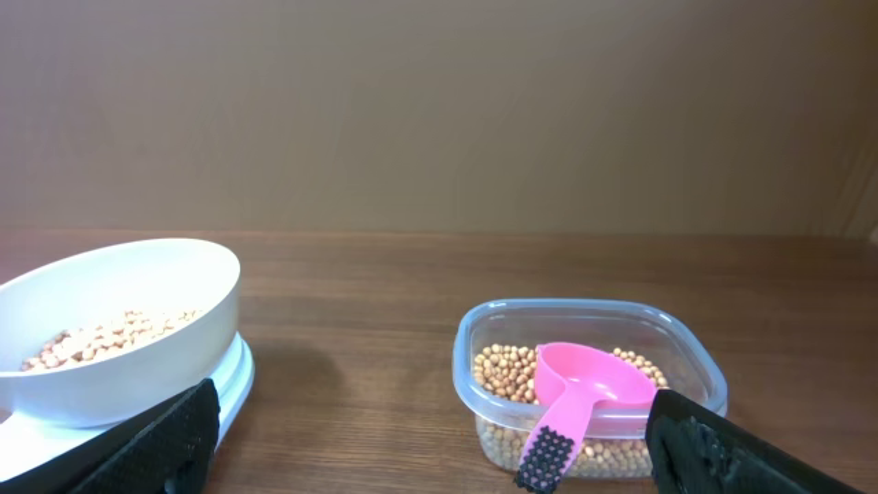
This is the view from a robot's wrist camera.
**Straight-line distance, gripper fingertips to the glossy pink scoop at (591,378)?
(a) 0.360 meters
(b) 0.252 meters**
b

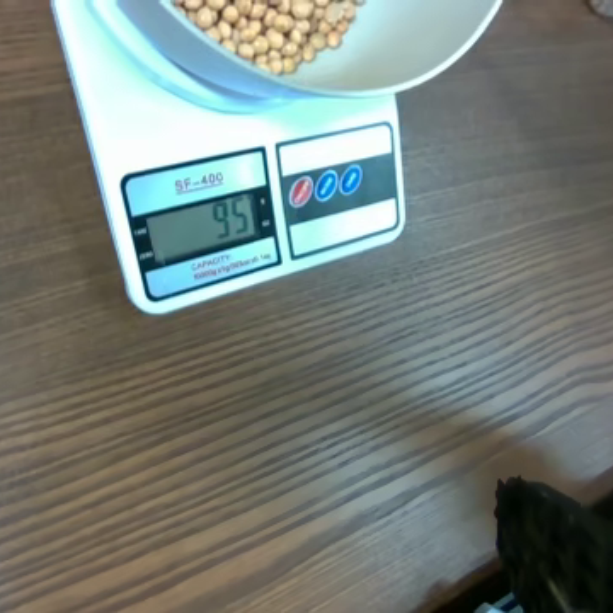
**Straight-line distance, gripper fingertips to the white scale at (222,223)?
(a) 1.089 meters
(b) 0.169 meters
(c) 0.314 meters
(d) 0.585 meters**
b

